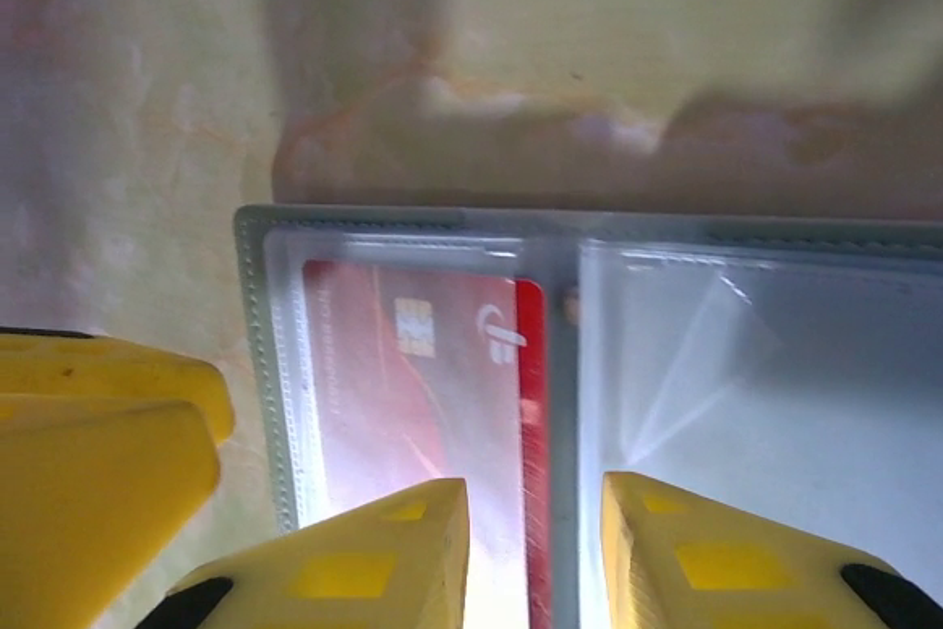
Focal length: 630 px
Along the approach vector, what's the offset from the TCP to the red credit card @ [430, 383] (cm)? 2.9
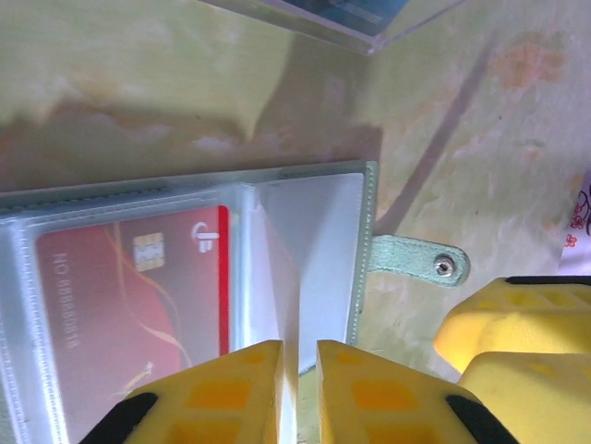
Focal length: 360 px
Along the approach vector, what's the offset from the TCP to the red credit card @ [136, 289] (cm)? 1.3
